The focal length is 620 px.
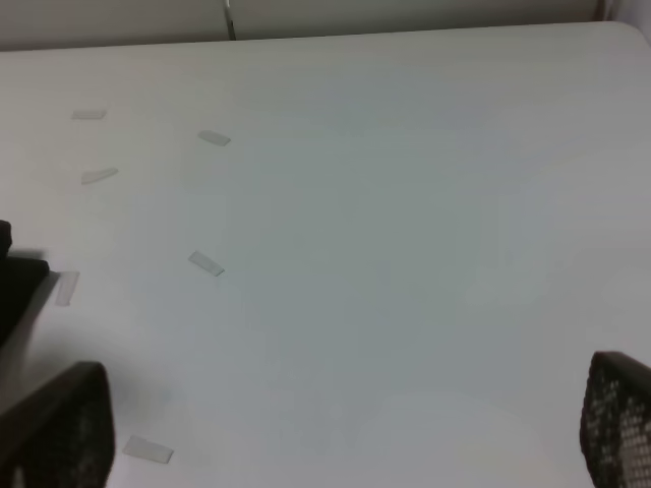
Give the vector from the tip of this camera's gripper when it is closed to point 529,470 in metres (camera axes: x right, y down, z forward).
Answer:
(0.114, 0.101, 0.242)

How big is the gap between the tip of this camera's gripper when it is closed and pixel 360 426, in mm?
277

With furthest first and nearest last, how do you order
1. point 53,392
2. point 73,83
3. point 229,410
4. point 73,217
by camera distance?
1. point 73,83
2. point 73,217
3. point 229,410
4. point 53,392

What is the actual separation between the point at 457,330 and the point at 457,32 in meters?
0.391

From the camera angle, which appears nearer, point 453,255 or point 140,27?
point 453,255

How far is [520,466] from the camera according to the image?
1.195 feet

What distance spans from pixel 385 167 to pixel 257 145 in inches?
4.62

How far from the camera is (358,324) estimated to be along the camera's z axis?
43.3 cm

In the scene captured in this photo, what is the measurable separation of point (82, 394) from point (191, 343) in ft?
1.049

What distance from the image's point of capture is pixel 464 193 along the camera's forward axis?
0.517 m

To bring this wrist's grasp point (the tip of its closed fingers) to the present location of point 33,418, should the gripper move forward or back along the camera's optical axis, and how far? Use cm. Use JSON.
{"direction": "back", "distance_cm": 2.3}

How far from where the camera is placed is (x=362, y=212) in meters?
0.504

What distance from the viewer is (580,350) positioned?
41.5 centimetres

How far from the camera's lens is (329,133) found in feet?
1.877

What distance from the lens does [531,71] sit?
2.069 feet

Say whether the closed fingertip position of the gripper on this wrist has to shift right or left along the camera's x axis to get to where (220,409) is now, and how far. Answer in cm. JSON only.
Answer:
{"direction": "left", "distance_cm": 7.0}

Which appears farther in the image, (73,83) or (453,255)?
(73,83)

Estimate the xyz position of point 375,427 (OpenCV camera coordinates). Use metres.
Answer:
(0.030, 0.113, 0.383)

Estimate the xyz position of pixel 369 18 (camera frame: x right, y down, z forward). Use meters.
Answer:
(0.049, -0.262, 0.722)

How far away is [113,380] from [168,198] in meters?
0.168

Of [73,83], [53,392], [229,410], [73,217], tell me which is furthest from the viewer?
[73,83]

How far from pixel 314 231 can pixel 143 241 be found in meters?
0.134

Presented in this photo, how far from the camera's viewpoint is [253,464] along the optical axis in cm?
37.0

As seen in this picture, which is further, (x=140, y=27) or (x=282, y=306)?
(x=140, y=27)

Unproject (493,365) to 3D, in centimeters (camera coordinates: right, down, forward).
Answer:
(10.9, 7.9, 40.9)

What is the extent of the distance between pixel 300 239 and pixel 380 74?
0.236m

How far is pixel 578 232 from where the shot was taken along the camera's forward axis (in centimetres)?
48.5
